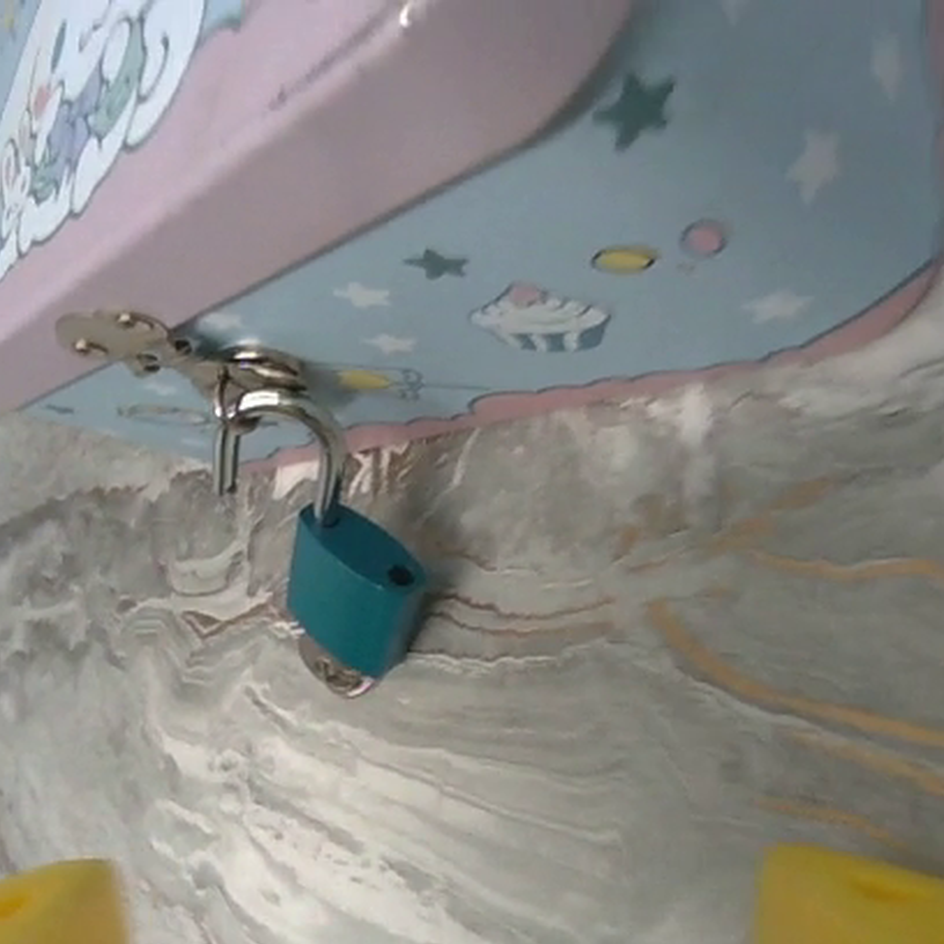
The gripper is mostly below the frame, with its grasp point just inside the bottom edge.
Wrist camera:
How much does the wrist need to advance for the fingertips to be even with the padlock at (357, 584)? A rough figure will do.

6 centimetres

To center the gripper on the padlock at (357, 584), go left or right?

Left

Which direction and how far sideways to align the fingertips with the hasp at (160, 343)? A rough figure will do.

4 centimetres left

How much reach is still needed along the approach axis to get level with the hasp at (160, 343)? A rough figure will do.

6 centimetres

